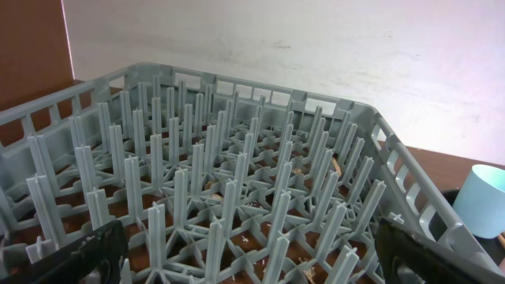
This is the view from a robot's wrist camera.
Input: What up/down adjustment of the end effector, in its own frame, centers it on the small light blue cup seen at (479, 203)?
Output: down: 15.3 centimetres
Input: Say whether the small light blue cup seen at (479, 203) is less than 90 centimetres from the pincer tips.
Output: yes
